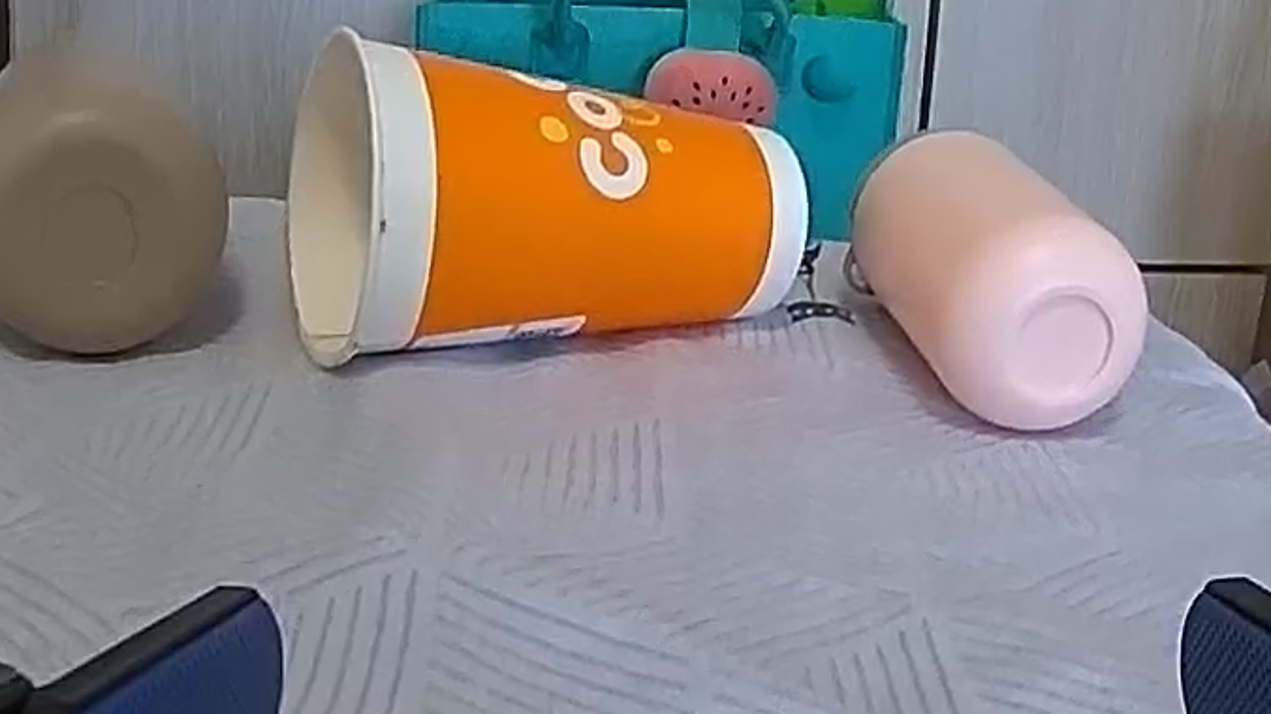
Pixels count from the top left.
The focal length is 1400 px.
In image terms, which way, right or left, should the gripper shift to go from the brown tumbler @ 93,226 over to the pink tumbler @ 1001,279?
=> right
Pushed sideways the short way to the frame's border, which border does the brown tumbler @ 93,226 hit, left or right?
=> left
After mirroring the image left-to-right, would the orange paper cup sit to the left or right of the pink tumbler @ 1001,279?
=> right
